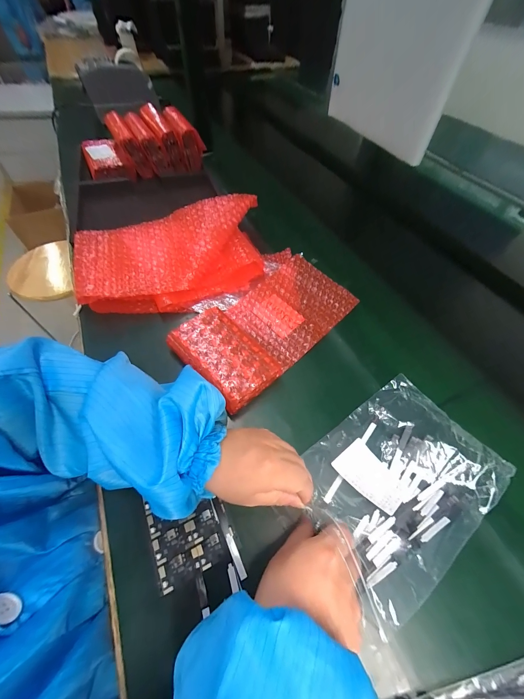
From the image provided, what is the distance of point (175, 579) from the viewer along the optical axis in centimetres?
23.8

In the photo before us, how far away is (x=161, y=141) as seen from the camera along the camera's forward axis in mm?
577

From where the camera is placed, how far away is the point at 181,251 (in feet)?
1.370

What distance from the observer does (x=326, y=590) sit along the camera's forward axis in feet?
0.610

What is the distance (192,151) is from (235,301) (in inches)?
19.77

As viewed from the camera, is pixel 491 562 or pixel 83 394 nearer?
pixel 83 394

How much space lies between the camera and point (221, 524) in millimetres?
259

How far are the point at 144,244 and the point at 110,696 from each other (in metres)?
0.507

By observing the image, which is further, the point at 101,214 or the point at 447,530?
the point at 101,214

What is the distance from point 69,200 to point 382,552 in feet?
3.188

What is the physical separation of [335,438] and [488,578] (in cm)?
17.5

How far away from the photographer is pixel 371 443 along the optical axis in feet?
1.016

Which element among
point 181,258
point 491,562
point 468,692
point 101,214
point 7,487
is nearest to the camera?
point 7,487

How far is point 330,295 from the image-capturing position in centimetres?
43.2

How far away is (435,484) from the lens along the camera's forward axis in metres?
0.284

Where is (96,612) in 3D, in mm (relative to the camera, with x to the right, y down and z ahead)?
(-139, 221, 219)

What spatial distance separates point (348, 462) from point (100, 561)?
26.3cm

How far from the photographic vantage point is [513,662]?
0.214 meters

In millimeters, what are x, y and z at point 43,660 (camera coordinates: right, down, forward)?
(-139, 198, 166)

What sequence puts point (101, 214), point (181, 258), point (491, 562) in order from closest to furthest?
1. point (491, 562)
2. point (181, 258)
3. point (101, 214)

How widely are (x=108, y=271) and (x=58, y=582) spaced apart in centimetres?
37.7

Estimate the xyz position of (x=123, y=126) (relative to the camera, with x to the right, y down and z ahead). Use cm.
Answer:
(-33.3, -53.6, 62.7)
